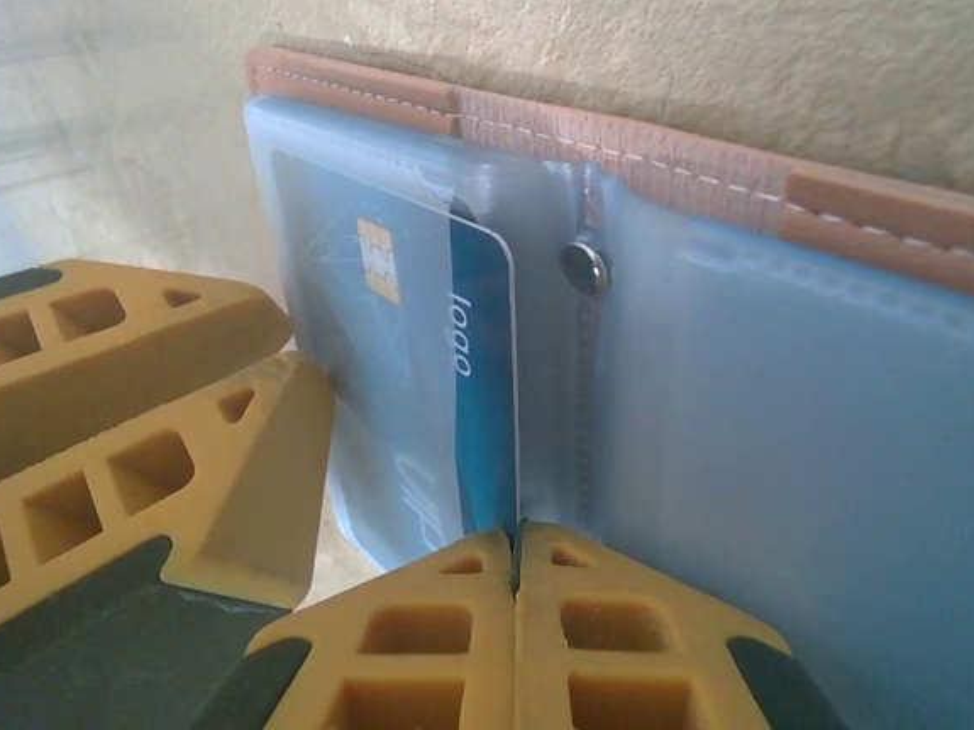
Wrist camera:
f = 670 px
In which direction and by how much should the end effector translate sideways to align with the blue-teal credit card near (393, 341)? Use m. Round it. left: 0.02 metres
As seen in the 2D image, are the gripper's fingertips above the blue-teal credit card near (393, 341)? no
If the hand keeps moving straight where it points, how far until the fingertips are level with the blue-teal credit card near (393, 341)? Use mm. 17 millimetres
